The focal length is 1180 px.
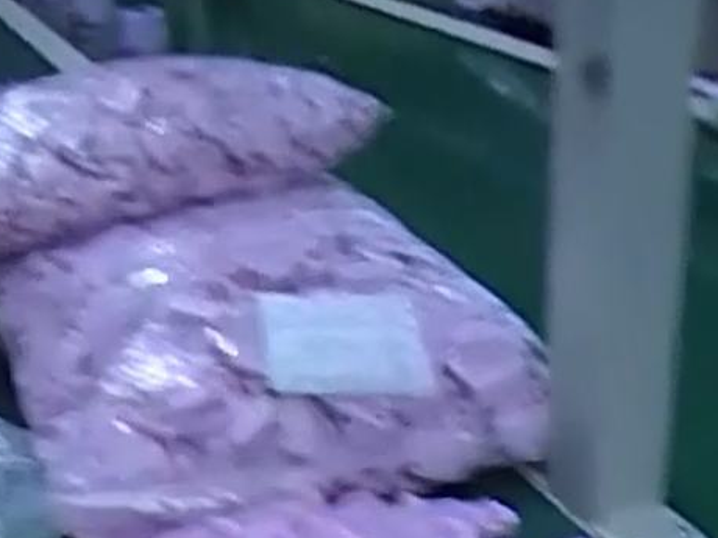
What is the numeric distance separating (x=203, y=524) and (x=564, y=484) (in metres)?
0.184

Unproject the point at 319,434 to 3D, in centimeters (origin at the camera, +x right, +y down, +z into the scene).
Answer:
(-1.9, 7.7, 54.7)

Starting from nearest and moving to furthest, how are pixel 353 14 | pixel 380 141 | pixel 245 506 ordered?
1. pixel 245 506
2. pixel 380 141
3. pixel 353 14

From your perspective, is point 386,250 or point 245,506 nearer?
point 245,506

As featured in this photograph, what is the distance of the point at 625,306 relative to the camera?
0.528 m

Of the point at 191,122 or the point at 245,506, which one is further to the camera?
the point at 191,122

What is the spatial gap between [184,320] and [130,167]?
0.150 meters

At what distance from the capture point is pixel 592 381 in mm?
553

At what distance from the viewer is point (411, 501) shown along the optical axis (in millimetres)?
546

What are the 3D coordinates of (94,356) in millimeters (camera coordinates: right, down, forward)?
(-129, 42, 566)

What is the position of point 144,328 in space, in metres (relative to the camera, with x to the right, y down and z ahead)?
(-0.102, 0.028, 0.552)

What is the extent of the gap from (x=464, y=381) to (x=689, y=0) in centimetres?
20.5

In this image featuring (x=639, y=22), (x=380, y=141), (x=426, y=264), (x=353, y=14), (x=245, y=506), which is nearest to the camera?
(x=639, y=22)

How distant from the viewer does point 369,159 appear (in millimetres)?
768

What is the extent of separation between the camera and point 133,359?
54.4 centimetres

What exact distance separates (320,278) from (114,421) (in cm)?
15.3

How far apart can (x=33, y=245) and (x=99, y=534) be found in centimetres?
23.3

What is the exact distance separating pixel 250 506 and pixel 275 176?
27.2cm

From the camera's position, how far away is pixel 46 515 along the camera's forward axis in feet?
1.677

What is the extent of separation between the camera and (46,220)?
2.303 feet

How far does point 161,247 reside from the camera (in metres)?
0.637

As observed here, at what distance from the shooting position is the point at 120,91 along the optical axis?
0.744 metres

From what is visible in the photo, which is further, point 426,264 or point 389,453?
point 426,264
